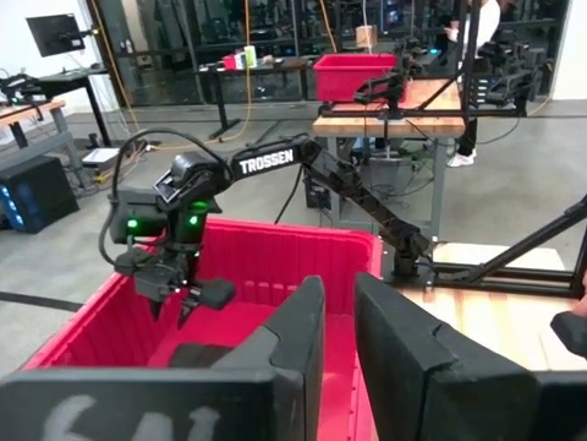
What's nearer the camera in this picture, the spot at pixel (127, 326) or the spot at pixel (27, 150)? The spot at pixel (127, 326)
The spot at pixel (378, 290) or the spot at pixel (120, 131), which one's closer? The spot at pixel (378, 290)
Out of the spot at pixel (294, 152) and the spot at pixel (208, 322), which one is the farther away? The spot at pixel (208, 322)
What's the camera depth reading for the spot at pixel (561, 165)? (in centimetres) 331 cm
The spot at pixel (208, 322) and the spot at pixel (120, 131): distance? (in centimetres) 464 cm
